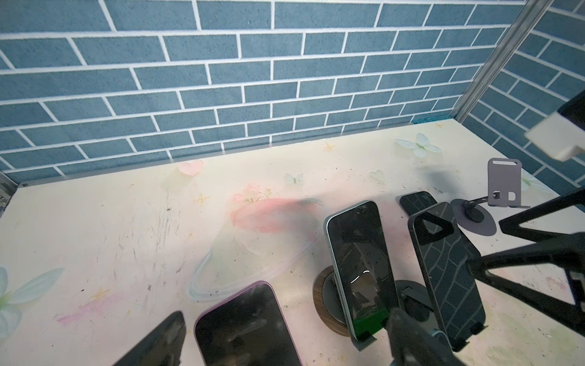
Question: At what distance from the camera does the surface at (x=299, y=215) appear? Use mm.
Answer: 398 millimetres.

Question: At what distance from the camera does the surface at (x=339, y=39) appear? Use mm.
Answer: 415 millimetres.

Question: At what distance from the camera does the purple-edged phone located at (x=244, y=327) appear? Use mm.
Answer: 176 millimetres.

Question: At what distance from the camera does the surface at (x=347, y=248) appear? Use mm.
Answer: 231 millimetres.

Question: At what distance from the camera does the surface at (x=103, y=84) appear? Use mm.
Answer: 358 millimetres.

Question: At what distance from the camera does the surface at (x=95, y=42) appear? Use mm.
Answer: 318 millimetres.

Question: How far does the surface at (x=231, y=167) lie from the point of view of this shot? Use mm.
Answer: 465 millimetres.

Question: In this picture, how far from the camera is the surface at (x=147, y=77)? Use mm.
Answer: 369 millimetres.

